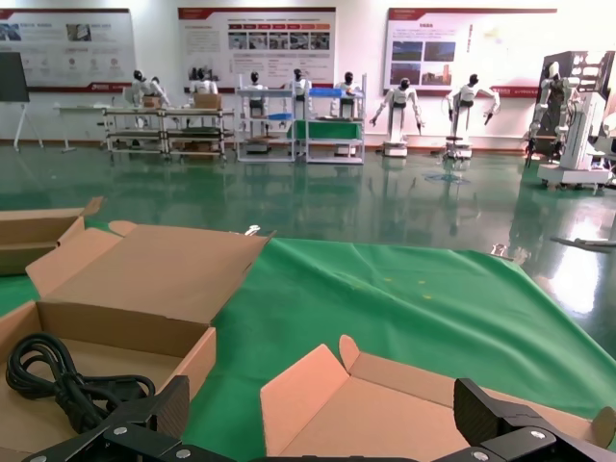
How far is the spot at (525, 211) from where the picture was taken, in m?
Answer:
3.39
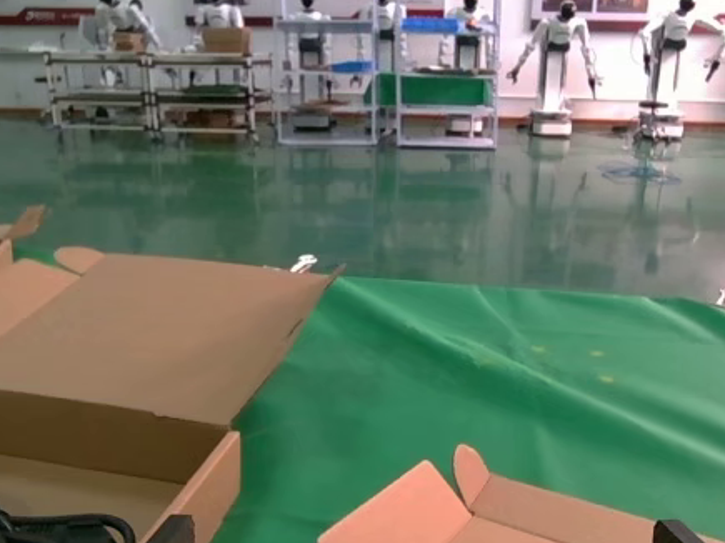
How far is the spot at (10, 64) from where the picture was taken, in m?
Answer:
6.01
